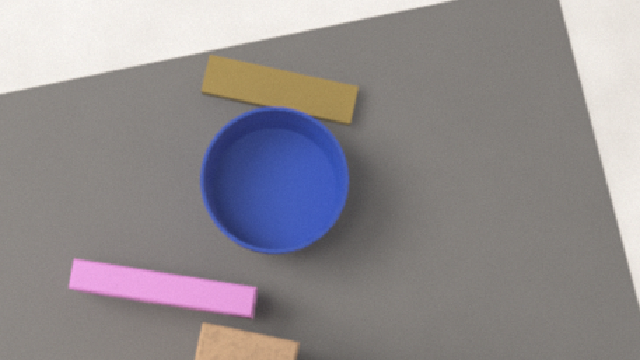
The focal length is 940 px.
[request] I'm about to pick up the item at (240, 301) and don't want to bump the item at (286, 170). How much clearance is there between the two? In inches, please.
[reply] 0.5 inches
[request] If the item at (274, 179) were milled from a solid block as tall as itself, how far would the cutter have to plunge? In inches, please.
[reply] 0.8 inches
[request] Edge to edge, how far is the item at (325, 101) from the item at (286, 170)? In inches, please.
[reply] 0.3 inches
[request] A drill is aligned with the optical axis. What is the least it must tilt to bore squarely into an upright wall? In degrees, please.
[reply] 79°
